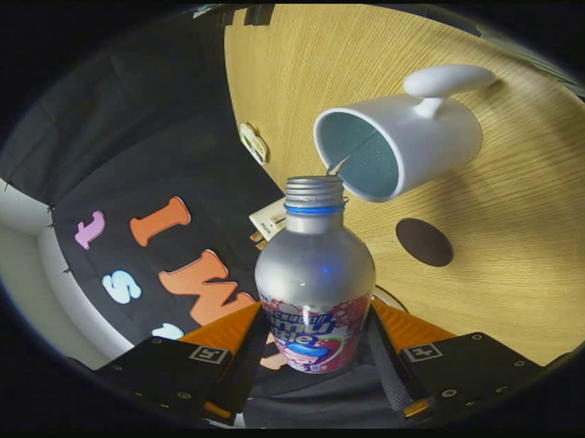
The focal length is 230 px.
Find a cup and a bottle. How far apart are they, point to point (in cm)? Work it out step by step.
Cup: at (415, 140), depth: about 8.3 cm
Bottle: at (314, 272), depth: about 9.6 cm
Gap across the image: about 7.7 cm
Depth gap = 9.6 - 8.3 = 1.3 cm
Distance = sqrt(gap across the image^2 + depth gap^2) = sqrt(7.7^2 + 1.3^2) = 7.8 cm
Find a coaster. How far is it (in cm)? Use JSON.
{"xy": [424, 242], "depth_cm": 22.2}
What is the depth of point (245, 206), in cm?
71.3
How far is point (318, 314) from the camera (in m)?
0.098
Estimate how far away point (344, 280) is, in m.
0.098
